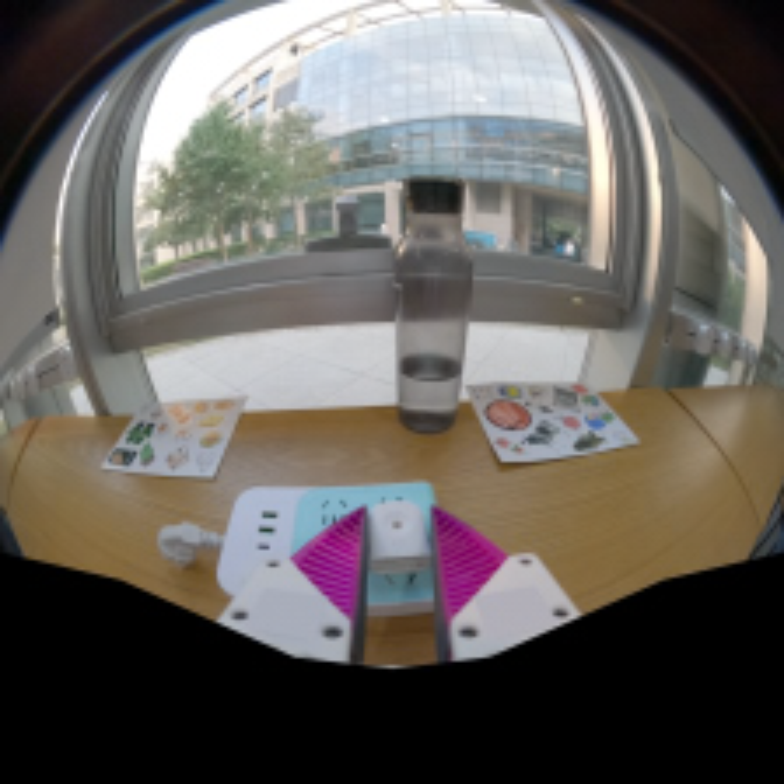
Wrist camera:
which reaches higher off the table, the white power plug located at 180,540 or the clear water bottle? the clear water bottle
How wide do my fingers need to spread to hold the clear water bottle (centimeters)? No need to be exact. 7 cm
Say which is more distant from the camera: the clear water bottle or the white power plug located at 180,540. the clear water bottle
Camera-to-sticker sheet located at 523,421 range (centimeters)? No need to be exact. 34 cm
